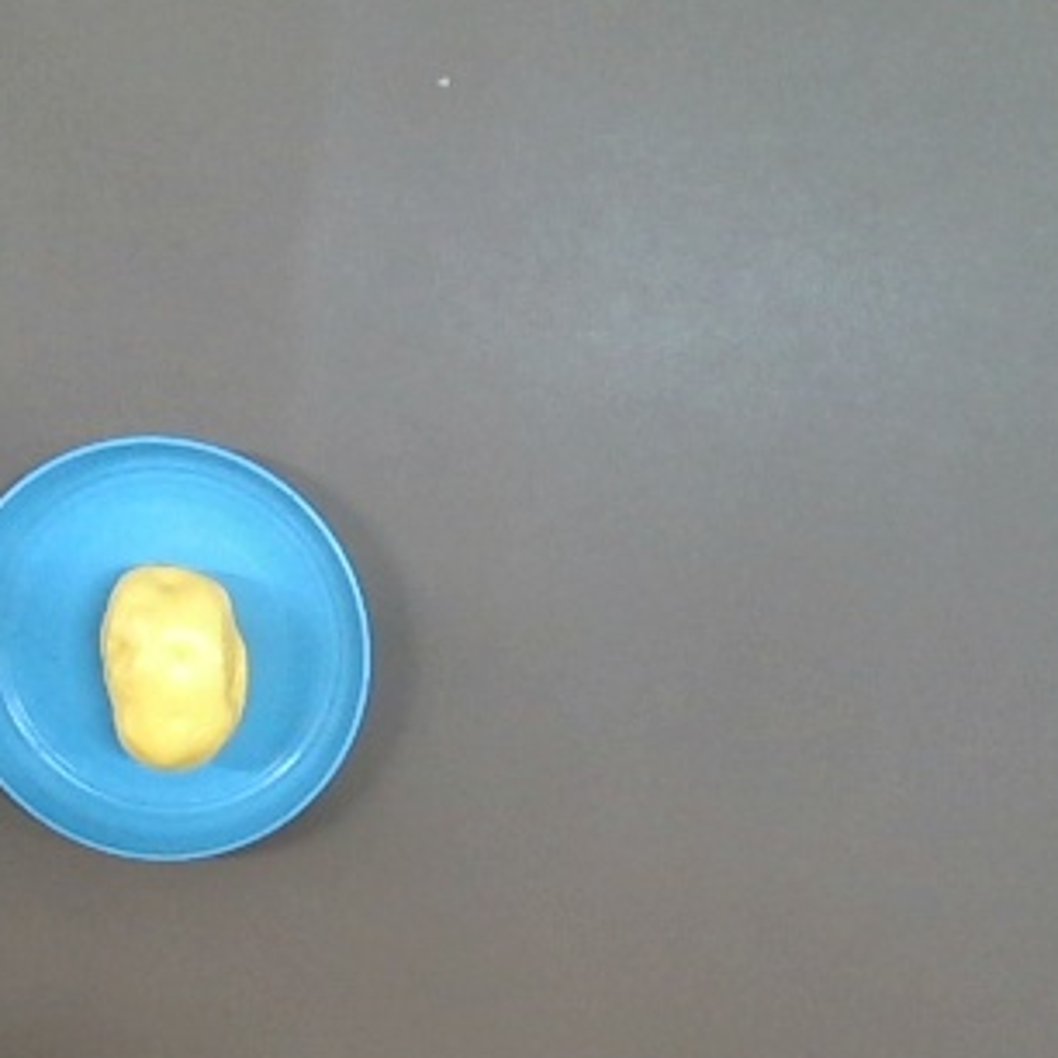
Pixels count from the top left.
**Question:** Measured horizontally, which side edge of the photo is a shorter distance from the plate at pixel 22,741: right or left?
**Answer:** left

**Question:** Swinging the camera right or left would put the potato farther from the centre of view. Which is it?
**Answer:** right

